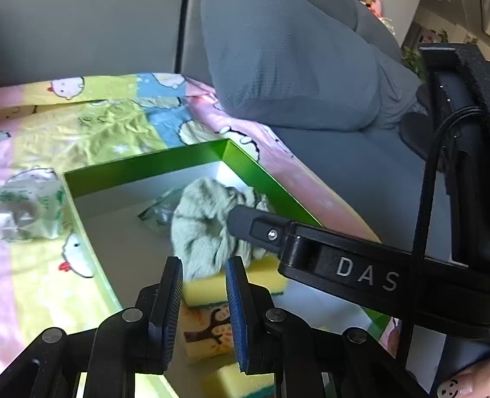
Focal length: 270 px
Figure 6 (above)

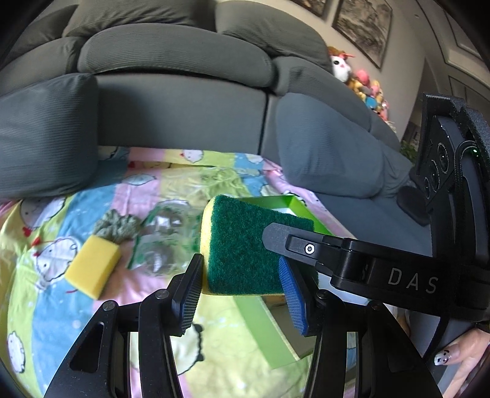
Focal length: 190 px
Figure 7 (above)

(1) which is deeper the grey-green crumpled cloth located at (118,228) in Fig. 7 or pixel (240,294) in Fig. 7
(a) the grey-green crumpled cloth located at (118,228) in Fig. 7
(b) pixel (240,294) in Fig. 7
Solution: a
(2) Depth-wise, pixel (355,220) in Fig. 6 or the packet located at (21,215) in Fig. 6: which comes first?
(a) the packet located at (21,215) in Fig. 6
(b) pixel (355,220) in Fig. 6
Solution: a
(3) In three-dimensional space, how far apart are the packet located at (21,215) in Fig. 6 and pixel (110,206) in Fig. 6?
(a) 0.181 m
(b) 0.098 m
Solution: b
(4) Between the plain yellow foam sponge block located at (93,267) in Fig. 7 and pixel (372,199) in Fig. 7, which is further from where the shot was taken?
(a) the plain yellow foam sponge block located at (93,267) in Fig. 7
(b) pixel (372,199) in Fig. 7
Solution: b
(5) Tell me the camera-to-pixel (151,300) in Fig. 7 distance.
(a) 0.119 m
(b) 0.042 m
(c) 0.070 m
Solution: c
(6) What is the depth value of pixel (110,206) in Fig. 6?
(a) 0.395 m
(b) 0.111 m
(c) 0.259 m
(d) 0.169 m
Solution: c
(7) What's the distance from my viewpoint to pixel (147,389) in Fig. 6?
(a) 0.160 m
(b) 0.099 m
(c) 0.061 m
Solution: a
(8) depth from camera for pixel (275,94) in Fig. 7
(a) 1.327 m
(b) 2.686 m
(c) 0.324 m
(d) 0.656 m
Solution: d
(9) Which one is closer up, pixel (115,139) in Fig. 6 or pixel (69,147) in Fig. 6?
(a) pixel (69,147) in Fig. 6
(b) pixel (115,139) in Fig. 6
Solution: a
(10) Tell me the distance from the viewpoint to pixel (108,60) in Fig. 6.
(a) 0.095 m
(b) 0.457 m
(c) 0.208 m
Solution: b
